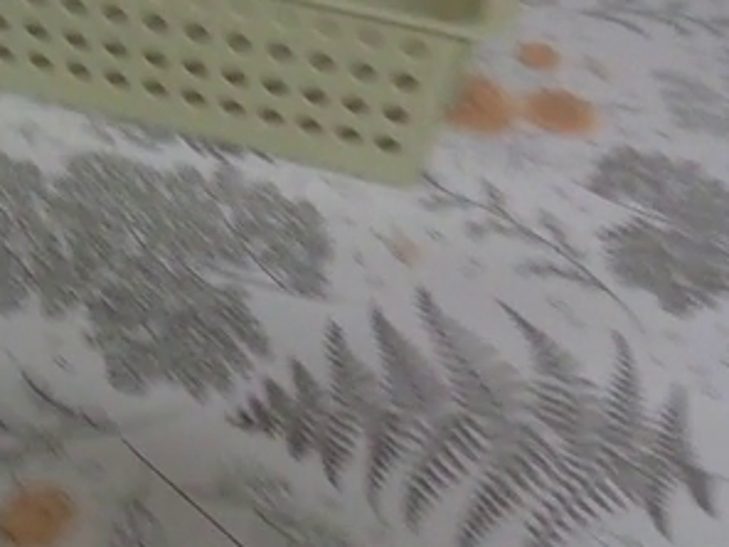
**When you look at this photo, can you tell me which of the two, the point at (x=382, y=144) or the point at (x=220, y=390), is positioned farther away from the camera that took it?**
It's the point at (x=382, y=144).

**Now find how far the point at (x=262, y=474) is from the point at (x=449, y=99). In inches, please.**
Roughly 5.7 inches in a straight line.

**How far from the camera would you say the point at (x=476, y=471) is in inches?**
The camera is 12.0 inches from the point at (x=476, y=471).

**how far away is the point at (x=161, y=77) from the camera in this shot
In inches, please.**
About 13.7 inches from the camera.

**i need the depth for the point at (x=193, y=498)
In inches, please.**
11.1 inches or so.

**How much distance lies between the point at (x=161, y=77) and the point at (x=382, y=144), point to point in inches?**
It comes to 3.4 inches.

**I want to know how far the point at (x=449, y=99) is from the camera. In inches, please.**
Roughly 13.3 inches from the viewpoint.

**Distance of the point at (x=262, y=474) from the lens in inches?**
Looks like 11.5 inches.

